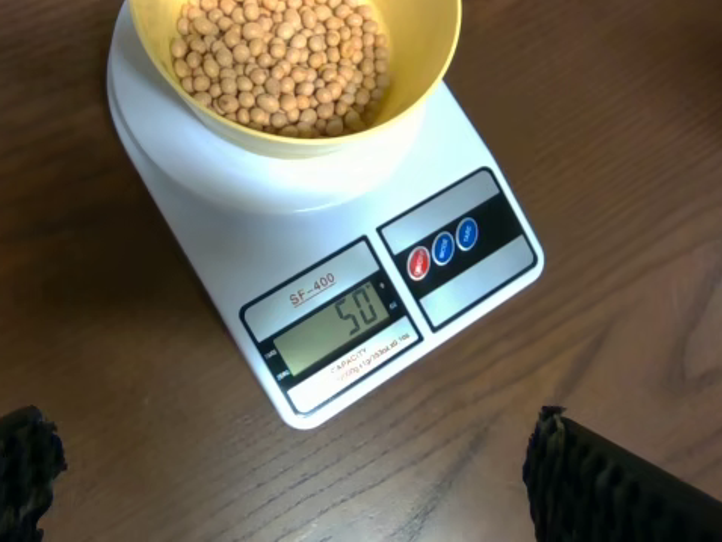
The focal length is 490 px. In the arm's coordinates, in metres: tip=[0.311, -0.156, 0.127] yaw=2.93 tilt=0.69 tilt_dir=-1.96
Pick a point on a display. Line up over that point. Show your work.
Display: at (351, 316)
Spot straight below the gripper: (254, 407)
Error right in the image ~ 0.041 m
Error up in the image ~ 0.041 m
Image right, in the arm's axes = (cos(yaw), sin(yaw)) = (cos(2.93), sin(2.93)) = (-0.978, 0.210)
Image up, in the arm's axes = (-sin(yaw), cos(yaw)) = (-0.210, -0.978)
Move = error right * image right + error up * image up = 0.041 * (-0.978, 0.210) + 0.041 * (-0.210, -0.978) = (-0.049, -0.031) m
New position = tip + move = (0.311, -0.156) + (-0.049, -0.031) = (0.262, -0.187) m
Length of the move = sqrt((-0.049)**2 + (-0.031)**2) = 0.058 m
Lined up to begin with (within 0.02 m)? 0.058 >= 0.02, so no
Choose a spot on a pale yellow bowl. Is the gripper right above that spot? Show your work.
Pale yellow bowl: at (432, 27)
Spot straight below the gripper: (254, 407)
Error right in the image ~ 0.061 m
Error up in the image ~ 0.146 m
Image right, in the arm's axes = (cos(yaw), sin(yaw)) = (cos(2.93), sin(2.93)) = (-0.978, 0.210)
Image up, in the arm's axes = (-sin(yaw), cos(yaw)) = (-0.210, -0.978)
Move = error right * image right + error up * image up = 0.061 * (-0.978, 0.210) + 0.146 * (-0.210, -0.978) = (-0.090, -0.130) m
New position = tip + move = (0.311, -0.156) + (-0.090, -0.130) = (0.221, -0.286) m
Length of the move = sqrt((-0.090)**2 + (-0.130)**2) = 0.158 m
Lined up (within 0.02 m)? 0.158 >= 0.02, so no
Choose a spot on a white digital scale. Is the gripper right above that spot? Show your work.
White digital scale: at (348, 280)
Spot straight below the gripper: (254, 407)
Error right in the image ~ 0.039 m
Error up in the image ~ 0.056 m
Image right, in the arm's axes = (cos(yaw), sin(yaw)) = (cos(2.93), sin(2.93)) = (-0.978, 0.210)
Image up, in the arm's axes = (-sin(yaw), cos(yaw)) = (-0.210, -0.978)
Move = error right * image right + error up * image up = 0.039 * (-0.978, 0.210) + 0.056 * (-0.210, -0.978) = (-0.050, -0.047) m
New position = tip + move = (0.311, -0.156) + (-0.050, -0.047) = (0.261, -0.203) m
Length of the move = sqrt((-0.050)**2 + (-0.047)**2) = 0.069 m
Lined up (within 0.02 m)? 0.069 >= 0.02, so no
